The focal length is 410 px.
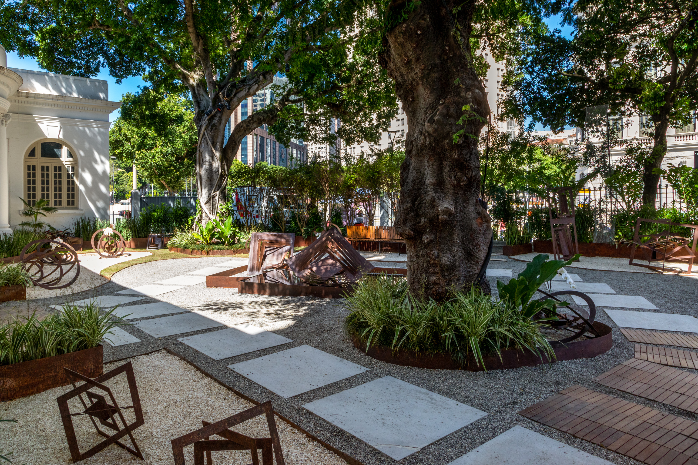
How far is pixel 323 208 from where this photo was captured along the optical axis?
1515cm

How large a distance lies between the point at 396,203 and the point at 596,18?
744 cm

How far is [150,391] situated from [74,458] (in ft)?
2.99

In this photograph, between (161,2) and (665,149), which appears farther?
(665,149)

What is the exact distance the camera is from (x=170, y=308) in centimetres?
589

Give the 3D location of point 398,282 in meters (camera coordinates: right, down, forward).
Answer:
(0.60, 0.60, 4.94)

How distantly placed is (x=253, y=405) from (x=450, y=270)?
222 centimetres

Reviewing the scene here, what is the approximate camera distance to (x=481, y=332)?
11.3 ft

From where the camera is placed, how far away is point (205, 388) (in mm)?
3207

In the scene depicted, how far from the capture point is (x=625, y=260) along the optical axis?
33.8 feet

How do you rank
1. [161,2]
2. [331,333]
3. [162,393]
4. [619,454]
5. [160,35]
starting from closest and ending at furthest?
1. [619,454]
2. [162,393]
3. [331,333]
4. [161,2]
5. [160,35]

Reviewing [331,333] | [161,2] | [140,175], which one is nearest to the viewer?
[331,333]

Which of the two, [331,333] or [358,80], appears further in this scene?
[358,80]

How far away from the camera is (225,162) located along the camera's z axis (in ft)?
47.6

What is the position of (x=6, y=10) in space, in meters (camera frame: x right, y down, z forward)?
(-10.57, -6.85, 12.71)

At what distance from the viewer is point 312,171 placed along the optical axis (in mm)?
14719

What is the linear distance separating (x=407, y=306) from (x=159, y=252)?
11196mm

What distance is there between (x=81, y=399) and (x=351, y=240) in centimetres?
1080

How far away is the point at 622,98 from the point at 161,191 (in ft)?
130

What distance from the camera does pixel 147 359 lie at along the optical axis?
384cm

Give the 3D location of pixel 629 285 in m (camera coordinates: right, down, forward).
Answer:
(4.87, 0.93, 7.17)

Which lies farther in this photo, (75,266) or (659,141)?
(659,141)

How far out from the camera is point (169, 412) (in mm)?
2826
